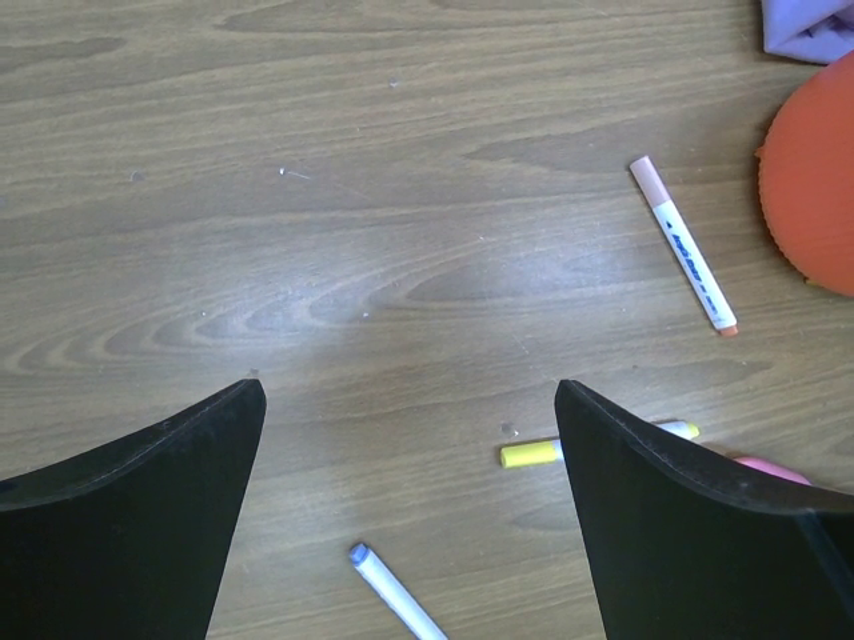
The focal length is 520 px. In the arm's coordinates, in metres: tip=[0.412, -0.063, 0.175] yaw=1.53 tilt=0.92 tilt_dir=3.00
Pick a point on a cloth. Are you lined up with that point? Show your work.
Cloth: pixel (805, 30)
Where the gripper would land, going straight down: (386, 368)
Error right in the picture ≈ 0.258 m
Error up in the picture ≈ 0.207 m
Picture right, in the arm's axes = (cos(yaw), sin(yaw)) = (cos(1.53), sin(1.53)) = (0.041, 0.999)
Picture up, in the arm's axes = (-sin(yaw), cos(yaw)) = (-0.999, 0.041)
Move = error right × picture right + error up × picture up = 0.258 × (0.041, 0.999) + 0.207 × (-0.999, 0.041) = (-0.196, 0.266) m
Target = tip + move = (0.412, -0.063) + (-0.196, 0.266) = (0.216, 0.203) m
Distance to move = √((-0.196)² + 0.266²) = 0.330 m
Lined up (within 0.02 m)? 0.330 ≥ 0.02, so no
